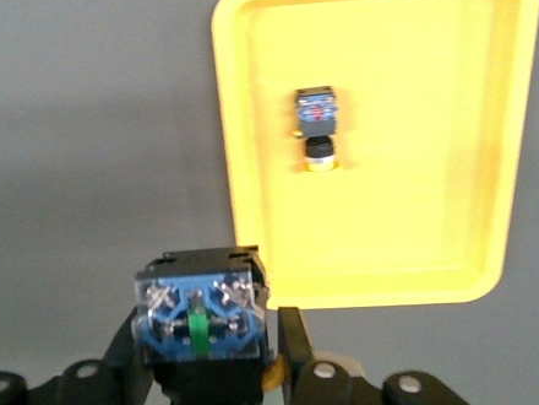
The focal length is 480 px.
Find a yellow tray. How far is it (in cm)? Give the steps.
Location: (422, 49)
Edges: (226, 151), (522, 126)
Size in the image = √((522 − 226)² + (151 − 126)²) = 297 px
Real size ≈ 26.7 cm
Depth = focal length × real size / size in the image = 480 × 26.7 / 297 = 43.2 cm
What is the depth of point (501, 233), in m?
0.468
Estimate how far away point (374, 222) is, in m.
0.498
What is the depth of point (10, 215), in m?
0.524
